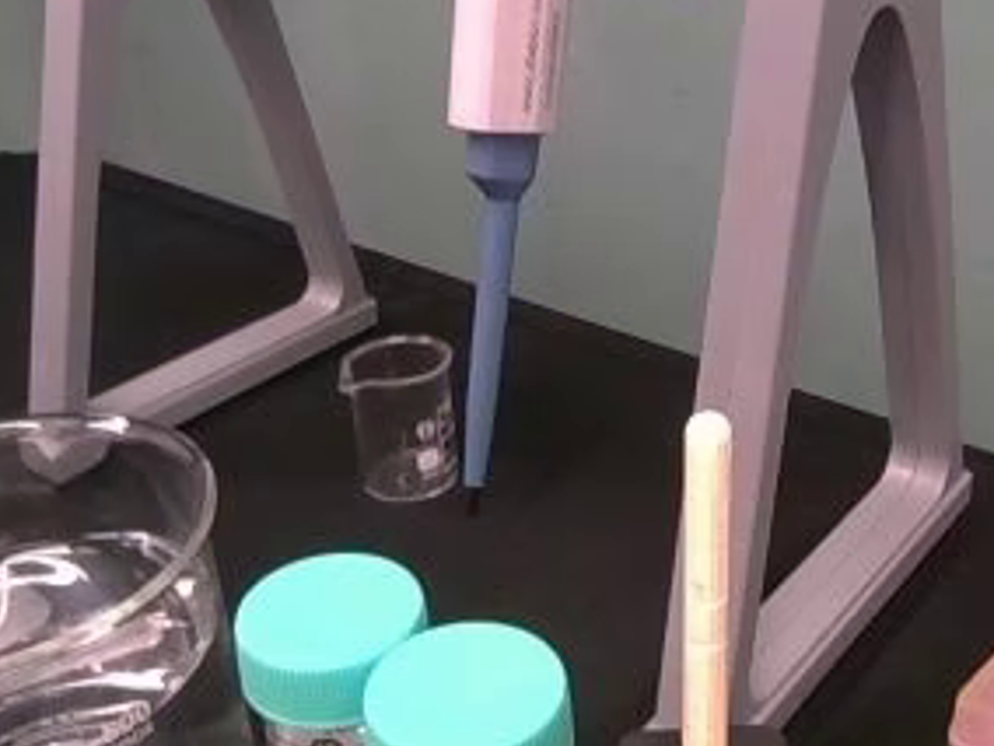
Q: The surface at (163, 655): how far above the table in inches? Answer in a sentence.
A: The surface at (163, 655) is 4 inches above the table.
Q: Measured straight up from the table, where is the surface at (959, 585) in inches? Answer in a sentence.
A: Relative to the table, the height of the surface at (959, 585) is 0 inches.
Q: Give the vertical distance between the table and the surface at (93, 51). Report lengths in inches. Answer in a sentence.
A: Measured up from the table, the surface at (93, 51) is at 6 inches.
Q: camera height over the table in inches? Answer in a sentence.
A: The lens's height over the table is 11 inches.
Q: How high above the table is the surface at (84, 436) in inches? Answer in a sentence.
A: Measured up from the table, the surface at (84, 436) is at 5 inches.
